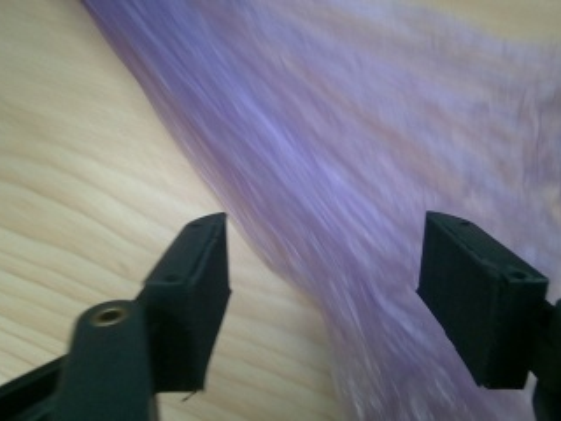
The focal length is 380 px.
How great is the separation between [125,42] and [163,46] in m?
0.03

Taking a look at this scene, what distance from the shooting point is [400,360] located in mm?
133

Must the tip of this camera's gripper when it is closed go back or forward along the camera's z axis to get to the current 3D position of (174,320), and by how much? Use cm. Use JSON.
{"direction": "back", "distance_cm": 4.4}

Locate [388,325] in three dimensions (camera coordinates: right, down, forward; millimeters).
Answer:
(39, 42, 137)

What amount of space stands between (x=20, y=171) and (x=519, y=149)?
9.40 inches

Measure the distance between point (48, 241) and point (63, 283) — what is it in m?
0.02

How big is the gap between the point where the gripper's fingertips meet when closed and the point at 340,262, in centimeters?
4.1

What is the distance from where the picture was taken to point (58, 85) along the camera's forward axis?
0.681 ft

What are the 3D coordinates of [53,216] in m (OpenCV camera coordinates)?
(-0.095, 0.003, 0.163)

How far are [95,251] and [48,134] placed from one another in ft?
0.24

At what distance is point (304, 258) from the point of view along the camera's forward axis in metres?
0.15

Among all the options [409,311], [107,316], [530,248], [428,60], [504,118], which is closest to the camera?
[107,316]

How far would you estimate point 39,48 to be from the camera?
0.737 ft

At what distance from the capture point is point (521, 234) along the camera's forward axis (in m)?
0.16

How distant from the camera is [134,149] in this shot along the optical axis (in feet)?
0.60

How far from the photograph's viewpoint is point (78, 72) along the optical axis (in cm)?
21.4

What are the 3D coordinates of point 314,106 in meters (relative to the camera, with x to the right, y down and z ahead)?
(0.018, -0.055, 0.199)

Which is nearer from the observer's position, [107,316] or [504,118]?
[107,316]

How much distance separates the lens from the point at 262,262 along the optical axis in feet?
0.50

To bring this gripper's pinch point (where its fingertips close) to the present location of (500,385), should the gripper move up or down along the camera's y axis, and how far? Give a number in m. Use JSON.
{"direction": "down", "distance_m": 0.026}

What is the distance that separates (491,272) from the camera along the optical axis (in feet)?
0.23

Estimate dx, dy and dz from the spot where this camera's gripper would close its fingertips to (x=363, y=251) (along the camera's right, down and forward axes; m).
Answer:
(0.021, 0.010, 0.041)

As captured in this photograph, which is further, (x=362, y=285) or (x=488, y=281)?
(x=362, y=285)

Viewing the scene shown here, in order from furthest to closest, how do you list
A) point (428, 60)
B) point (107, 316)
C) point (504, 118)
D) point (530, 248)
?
point (428, 60) → point (504, 118) → point (530, 248) → point (107, 316)

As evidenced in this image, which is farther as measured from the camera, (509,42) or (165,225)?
(509,42)
